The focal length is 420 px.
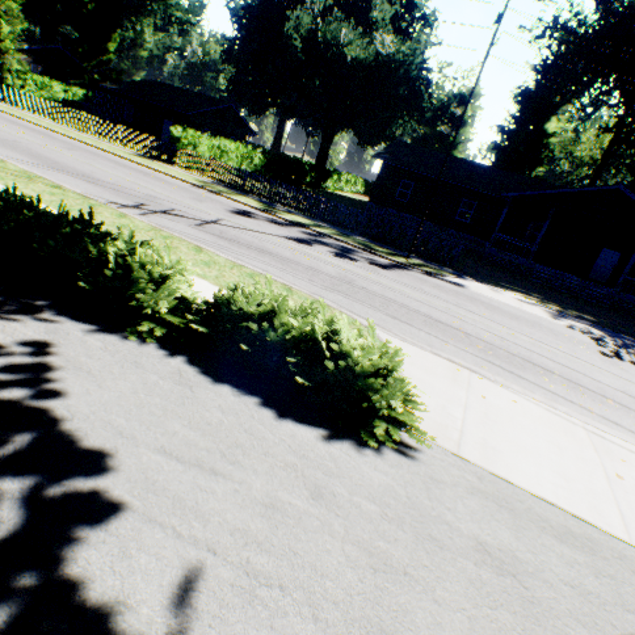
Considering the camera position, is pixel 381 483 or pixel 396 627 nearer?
pixel 396 627

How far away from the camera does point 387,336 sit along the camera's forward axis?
30.4 ft

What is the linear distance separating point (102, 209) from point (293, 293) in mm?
6110

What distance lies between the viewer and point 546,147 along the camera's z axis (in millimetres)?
51716

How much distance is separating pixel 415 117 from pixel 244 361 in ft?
141

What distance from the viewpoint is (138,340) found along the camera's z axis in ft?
19.6

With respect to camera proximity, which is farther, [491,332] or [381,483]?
[491,332]

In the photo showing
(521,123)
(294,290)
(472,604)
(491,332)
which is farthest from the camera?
(521,123)

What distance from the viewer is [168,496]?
3.80 m

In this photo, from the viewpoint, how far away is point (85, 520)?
3352 millimetres

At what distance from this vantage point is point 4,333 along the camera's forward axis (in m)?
5.11

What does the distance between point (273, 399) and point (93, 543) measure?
9.15ft

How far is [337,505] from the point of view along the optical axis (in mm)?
4372

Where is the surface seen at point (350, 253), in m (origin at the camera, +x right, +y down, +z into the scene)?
(1.33, -2.61, 16.86)

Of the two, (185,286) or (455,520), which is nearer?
(455,520)

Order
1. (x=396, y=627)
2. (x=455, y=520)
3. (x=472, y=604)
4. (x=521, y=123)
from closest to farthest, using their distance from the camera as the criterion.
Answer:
1. (x=396, y=627)
2. (x=472, y=604)
3. (x=455, y=520)
4. (x=521, y=123)

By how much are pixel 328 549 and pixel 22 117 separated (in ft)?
103

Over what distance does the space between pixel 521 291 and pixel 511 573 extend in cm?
1922

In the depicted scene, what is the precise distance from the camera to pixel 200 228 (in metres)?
13.0

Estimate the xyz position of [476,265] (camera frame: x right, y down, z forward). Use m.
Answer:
(9.58, -3.20, 25.54)

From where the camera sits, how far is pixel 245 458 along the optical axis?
14.9ft

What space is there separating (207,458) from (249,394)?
4.47ft

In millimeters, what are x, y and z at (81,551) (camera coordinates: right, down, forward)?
(-1729, 1705, 3133)
